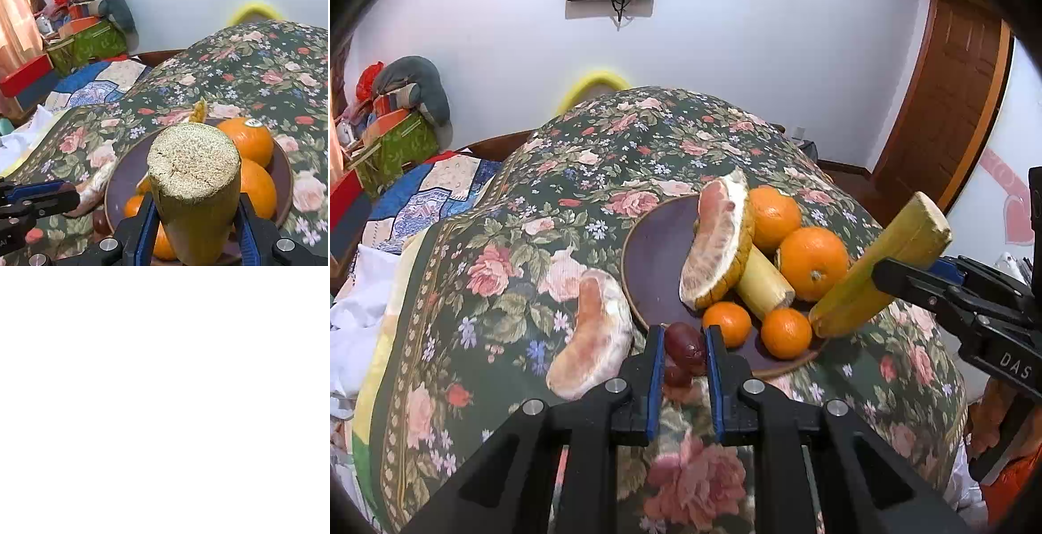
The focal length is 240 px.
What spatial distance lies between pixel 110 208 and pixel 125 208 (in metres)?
0.032

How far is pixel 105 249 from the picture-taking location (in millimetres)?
75

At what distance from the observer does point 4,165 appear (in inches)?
24.96

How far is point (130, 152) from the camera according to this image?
11.82 inches

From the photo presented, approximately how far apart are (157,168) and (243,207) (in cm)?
4.3

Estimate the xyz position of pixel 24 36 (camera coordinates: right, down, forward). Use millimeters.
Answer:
(-1064, -713, 1480)

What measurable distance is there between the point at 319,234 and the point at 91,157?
294mm

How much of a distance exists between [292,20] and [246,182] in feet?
4.525

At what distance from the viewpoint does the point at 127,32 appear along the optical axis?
65.81 inches

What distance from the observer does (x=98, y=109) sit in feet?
1.422

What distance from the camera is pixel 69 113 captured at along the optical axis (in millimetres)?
508

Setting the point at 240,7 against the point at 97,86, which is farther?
the point at 240,7

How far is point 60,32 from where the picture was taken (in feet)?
4.844

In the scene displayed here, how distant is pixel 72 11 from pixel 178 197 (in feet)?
5.979

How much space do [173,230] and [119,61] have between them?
109.3 cm

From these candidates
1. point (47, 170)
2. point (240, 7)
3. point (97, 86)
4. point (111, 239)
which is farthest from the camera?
point (240, 7)

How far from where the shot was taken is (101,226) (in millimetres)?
225

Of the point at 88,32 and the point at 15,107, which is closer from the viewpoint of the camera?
the point at 15,107

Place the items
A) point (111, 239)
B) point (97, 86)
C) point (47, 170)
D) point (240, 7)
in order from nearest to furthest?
1. point (111, 239)
2. point (47, 170)
3. point (97, 86)
4. point (240, 7)

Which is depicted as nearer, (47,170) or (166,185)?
(166,185)

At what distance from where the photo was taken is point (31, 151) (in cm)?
45.3

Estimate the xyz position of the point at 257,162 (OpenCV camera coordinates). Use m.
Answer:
(0.084, 0.026, 0.207)

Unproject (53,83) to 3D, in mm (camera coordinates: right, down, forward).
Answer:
(-571, -251, 1133)
